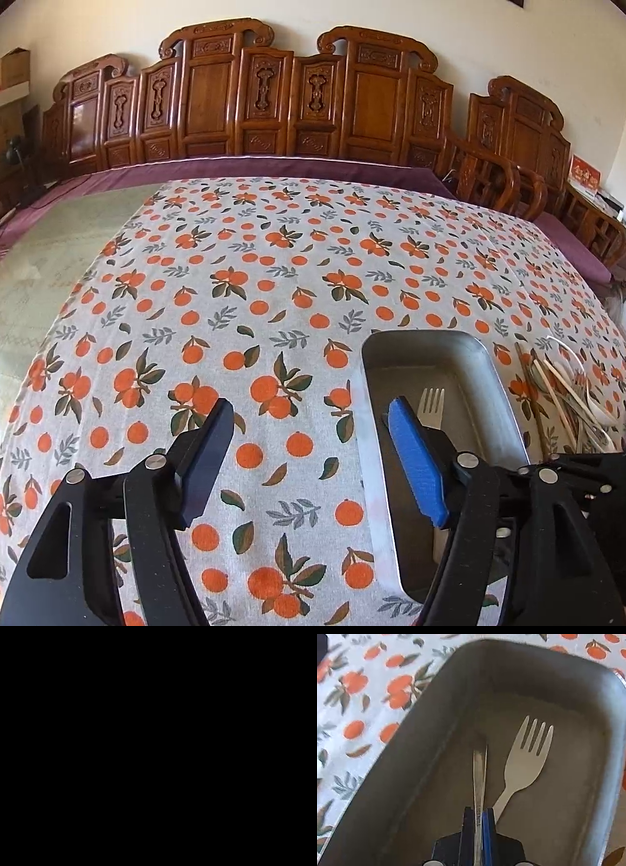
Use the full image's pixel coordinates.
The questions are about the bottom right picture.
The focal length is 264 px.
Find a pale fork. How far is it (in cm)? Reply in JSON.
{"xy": [524, 758], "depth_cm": 17.4}
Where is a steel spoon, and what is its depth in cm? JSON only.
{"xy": [479, 771], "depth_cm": 18.2}
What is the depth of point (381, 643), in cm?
29.0
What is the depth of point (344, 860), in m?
0.12
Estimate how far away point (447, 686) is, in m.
0.18
